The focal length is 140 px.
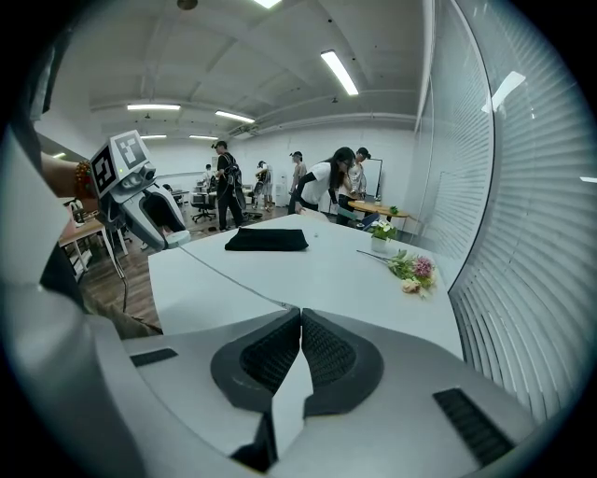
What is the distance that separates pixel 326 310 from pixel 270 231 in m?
0.536

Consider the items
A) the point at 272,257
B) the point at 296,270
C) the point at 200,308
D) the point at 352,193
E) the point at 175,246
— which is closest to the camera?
the point at 175,246

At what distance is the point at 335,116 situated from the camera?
9.032ft

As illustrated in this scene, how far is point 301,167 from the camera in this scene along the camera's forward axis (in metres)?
2.974

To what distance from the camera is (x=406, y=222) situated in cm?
194.8

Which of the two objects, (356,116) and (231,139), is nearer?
(356,116)

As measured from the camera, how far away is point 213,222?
3.236 m

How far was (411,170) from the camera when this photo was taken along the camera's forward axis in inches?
90.63

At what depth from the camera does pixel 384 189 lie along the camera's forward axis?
3087mm

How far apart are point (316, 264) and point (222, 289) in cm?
31.2

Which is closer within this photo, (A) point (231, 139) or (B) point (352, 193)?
(B) point (352, 193)

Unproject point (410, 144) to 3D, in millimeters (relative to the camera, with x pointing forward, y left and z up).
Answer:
(2393, -2525, 2249)

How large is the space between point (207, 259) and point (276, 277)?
284 millimetres

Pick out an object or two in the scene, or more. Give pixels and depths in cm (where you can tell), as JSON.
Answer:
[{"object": "white table", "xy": [373, 289], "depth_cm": 38.1}, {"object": "black cloth", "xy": [267, 240], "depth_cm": 62.8}, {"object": "blinds", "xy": [522, 232]}, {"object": "thin tape", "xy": [233, 279], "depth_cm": 38.3}, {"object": "tape measure", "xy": [178, 242], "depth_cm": 18.7}]

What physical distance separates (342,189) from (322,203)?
1.897 m

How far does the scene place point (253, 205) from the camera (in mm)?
4472

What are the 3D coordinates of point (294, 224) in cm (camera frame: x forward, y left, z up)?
(91.6, 4.9, 10.9)

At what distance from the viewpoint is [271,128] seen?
3906 mm
